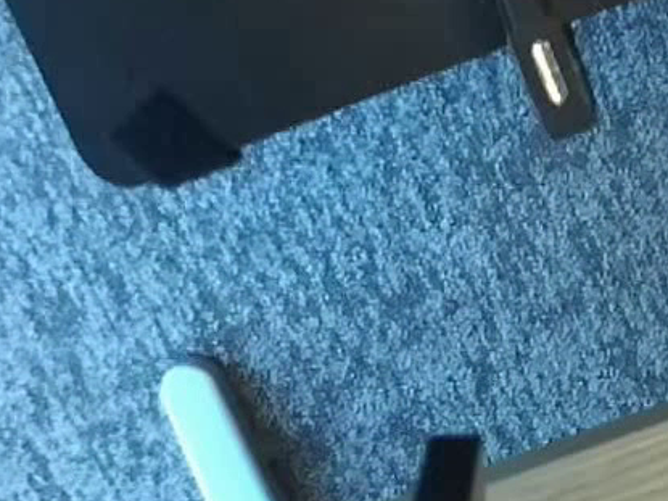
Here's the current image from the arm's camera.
How distant is the spot at pixel (572, 326) from the spot at pixel (419, 368), in metres? -> 0.17 m.
More than 2 m between the camera and the spot at pixel (287, 158)? Yes or no? -> No.
Which is farther out, the spot at pixel (123, 108) or the spot at pixel (572, 326)? -> The spot at pixel (572, 326).
What's the 3D distance the spot at pixel (39, 149) to the spot at pixel (330, 343), in metres? -> 0.34 m.
Tell me if the spot at pixel (327, 189) is beyond 2 m from the camera. Yes or no? -> No.
From the camera's point of view, is the spot at pixel (330, 343) more than 0.79 m away? Yes or no? -> Yes.
Depth reading at the spot at pixel (39, 149), in metres? -> 1.26 m.
